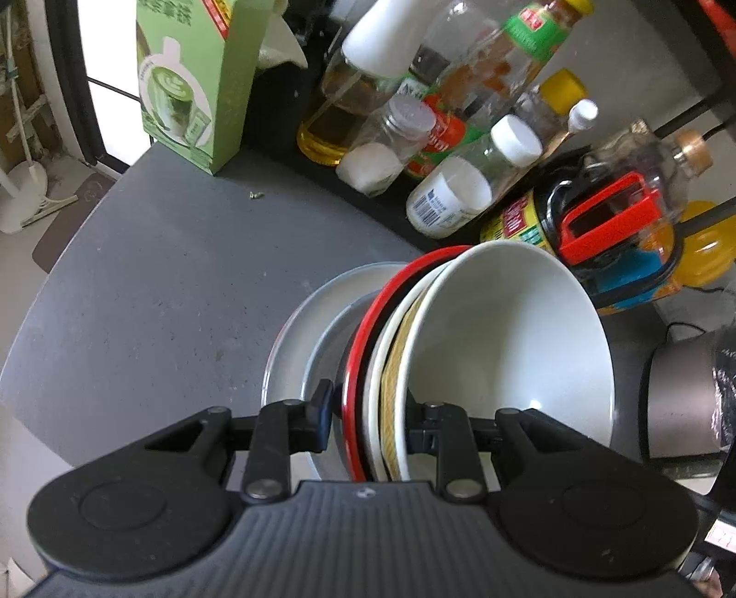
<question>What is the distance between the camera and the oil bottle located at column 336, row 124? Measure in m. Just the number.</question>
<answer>0.241</answer>
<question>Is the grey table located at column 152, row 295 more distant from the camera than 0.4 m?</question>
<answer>No</answer>
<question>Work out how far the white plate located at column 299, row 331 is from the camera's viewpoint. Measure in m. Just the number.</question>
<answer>0.207</answer>
